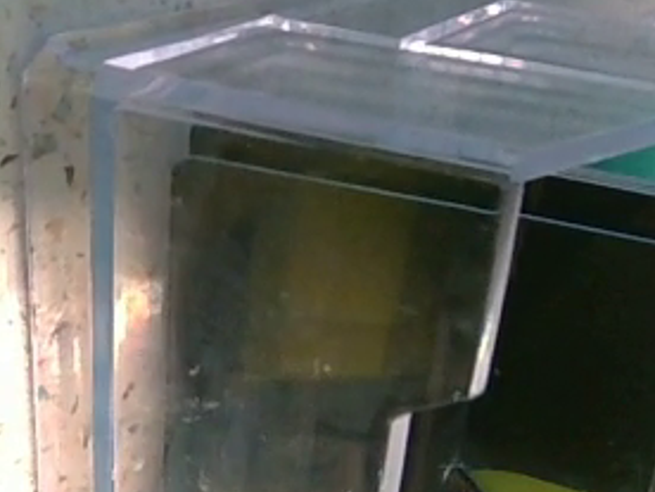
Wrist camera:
What's the camera depth reading for point <558, 317>?
I'd say 9.4 centimeters.
How far off is point <649, 253> from whoever took this picture?
About 9.0 centimeters.
Please estimate how far point <371, 341> lies from point <276, 243>.
Roughly 1.3 centimeters.
Report the depth value at point <129, 131>.
9.6 centimeters from the camera.
